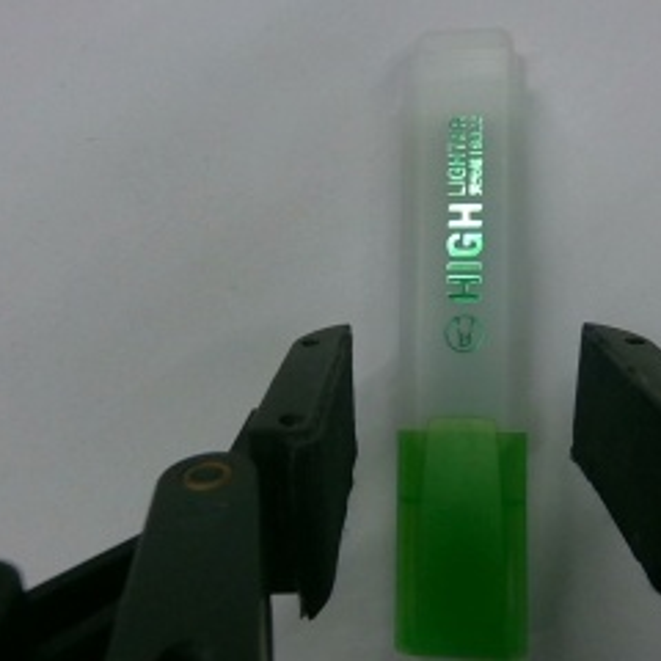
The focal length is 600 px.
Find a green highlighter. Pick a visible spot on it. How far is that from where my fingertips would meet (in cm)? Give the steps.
Where the fingertips would meet: at (469, 370), depth ≈ 11.4 cm
Green highlighter: at (461, 612), depth ≈ 10.6 cm
Forward = object depth - fingertip depth = 10.6 - 11.4 = -0.8 cm
Right of the fingertips ≈ -0.2 cm
Down from the fingertips ≈ 4.2 cm
Distance = √(forward² + right² + down²) = √((-0.8)² + (-0.2)² + 4.2²) = 4.3 cm
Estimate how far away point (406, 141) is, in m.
0.137
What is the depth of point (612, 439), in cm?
8.9
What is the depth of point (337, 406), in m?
0.084
